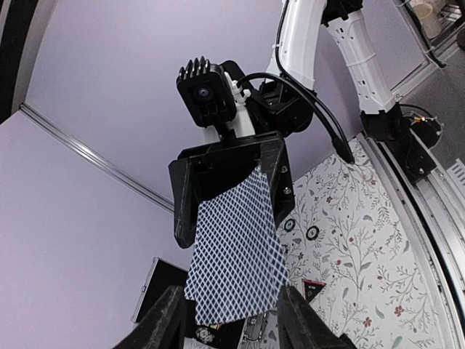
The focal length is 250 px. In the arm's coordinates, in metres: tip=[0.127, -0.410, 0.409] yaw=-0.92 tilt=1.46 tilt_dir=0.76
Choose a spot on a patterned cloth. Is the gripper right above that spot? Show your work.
Patterned cloth: pixel (237, 273)
Going straight down, the gripper lands at: (271, 311)
Error right in the picture ≈ -0.019 m
Error up in the picture ≈ 0.031 m
Picture right, in the arm's axes = (cos(yaw), sin(yaw)) = (cos(-0.92), sin(-0.92)) = (0.606, -0.796)
Picture up, in the arm's axes = (-sin(yaw), cos(yaw)) = (0.796, 0.606)
Move = error right · picture right + error up · picture up = -0.019 · (0.606, -0.796) + 0.031 · (0.796, 0.606) = (0.013, 0.034) m
Target = tip + move = (0.127, -0.410) + (0.013, 0.034) = (0.140, -0.376) m
Length of the move = √(0.013² + 0.034²) = 0.036 m
Lined up (within 0.02 m)? 0.036 ≥ 0.02, so no
